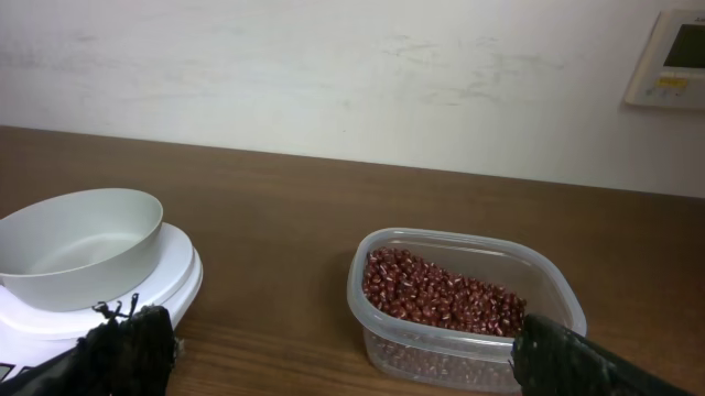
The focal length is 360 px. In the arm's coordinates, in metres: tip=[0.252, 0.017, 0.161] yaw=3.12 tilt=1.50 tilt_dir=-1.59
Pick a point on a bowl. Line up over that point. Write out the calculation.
Bowl: at (79, 252)
Spot straight below the gripper: below the picture
Error right in the picture ~ -0.237 m
Error up in the picture ~ 0.185 m
Picture right, in the arm's axes = (cos(yaw), sin(yaw)) = (cos(3.12), sin(3.12)) = (-1.000, 0.022)
Picture up, in the arm's axes = (-sin(yaw), cos(yaw)) = (-0.022, -1.000)
Move = error right * picture right + error up * picture up = -0.237 * (-1.000, 0.022) + 0.185 * (-0.022, -1.000) = (0.233, -0.190) m
New position = tip + move = (0.252, 0.017) + (0.233, -0.190) = (0.485, -0.173) m
Distance to move = sqrt(0.233**2 + (-0.190)**2) = 0.301 m
Lined up to begin with (within 0.02 m)? 0.301 >= 0.02, so no
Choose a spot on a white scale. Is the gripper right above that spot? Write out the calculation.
White scale: at (40, 333)
Spot straight below the gripper: below the picture
Error right in the picture ~ -0.212 m
Error up in the picture ~ 0.103 m
Picture right, in the arm's axes = (cos(yaw), sin(yaw)) = (cos(3.12), sin(3.12)) = (-1.000, 0.022)
Picture up, in the arm's axes = (-sin(yaw), cos(yaw)) = (-0.022, -1.000)
Move = error right * picture right + error up * picture up = -0.212 * (-1.000, 0.022) + 0.103 * (-0.022, -1.000) = (0.210, -0.108) m
New position = tip + move = (0.252, 0.017) + (0.210, -0.108) = (0.462, -0.091) m
Distance to move = sqrt(0.210**2 + (-0.108)**2) = 0.236 m
Lined up (within 0.02 m)? 0.236 >= 0.02, so no
